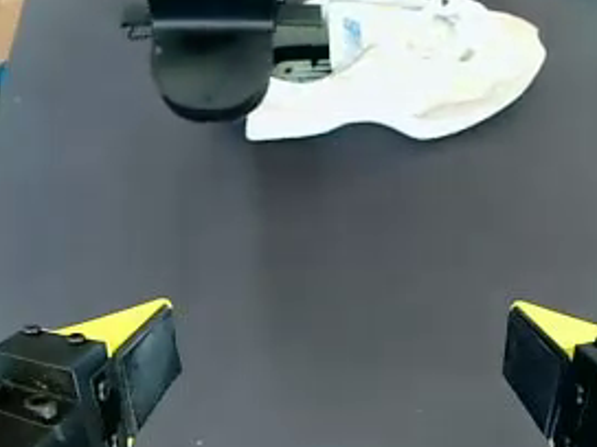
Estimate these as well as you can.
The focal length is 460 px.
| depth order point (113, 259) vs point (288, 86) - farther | point (113, 259) |
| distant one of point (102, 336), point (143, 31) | point (143, 31) |
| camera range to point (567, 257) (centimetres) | 37.6 |
